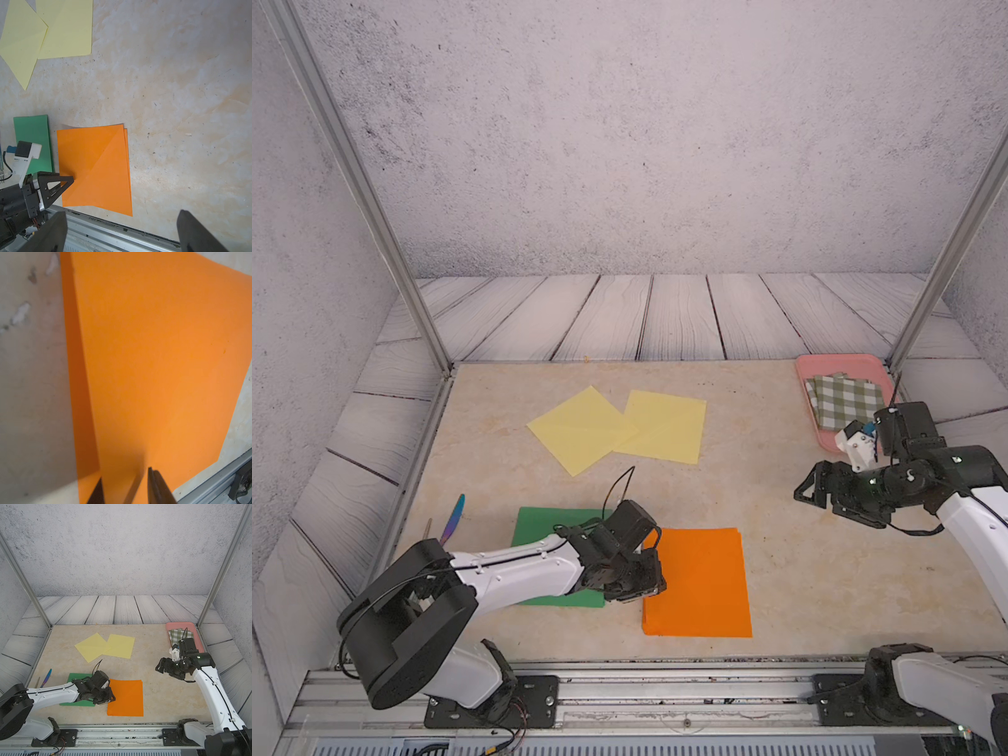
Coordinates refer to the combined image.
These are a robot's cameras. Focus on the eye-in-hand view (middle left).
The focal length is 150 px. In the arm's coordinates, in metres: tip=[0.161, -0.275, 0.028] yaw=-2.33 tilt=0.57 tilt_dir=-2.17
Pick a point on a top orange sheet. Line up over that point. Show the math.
Top orange sheet: at (163, 351)
Spot straight below the gripper: (116, 458)
Offset right in the picture ≈ 0.031 m
Offset up in the picture ≈ 0.068 m
Picture right, in the arm's axes = (cos(yaw), sin(yaw)) = (cos(-2.33), sin(-2.33)) = (-0.688, -0.725)
Picture up, in the arm's axes = (-sin(yaw), cos(yaw)) = (0.725, -0.688)
Move = offset right × picture right + offset up × picture up = 0.031 × (-0.688, -0.725) + 0.068 × (0.725, -0.688) = (0.028, -0.069) m
Goal = tip + move = (0.161, -0.275) + (0.028, -0.069) = (0.189, -0.344) m
Length of the move = √(0.028² + (-0.069)²) = 0.074 m
Lined up before the move (within 0.02 m)? 0.074 ≥ 0.02, so no
